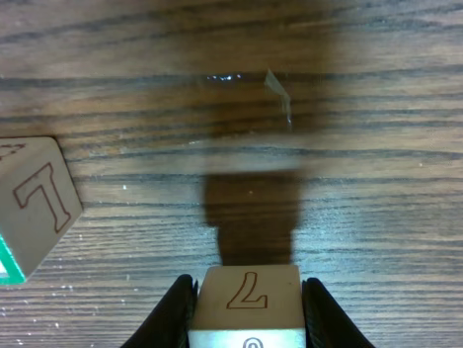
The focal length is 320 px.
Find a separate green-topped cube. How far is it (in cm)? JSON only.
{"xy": [13, 203], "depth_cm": 7.9}
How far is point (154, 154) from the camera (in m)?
0.098
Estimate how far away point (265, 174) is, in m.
0.100
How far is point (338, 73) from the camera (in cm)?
8.5
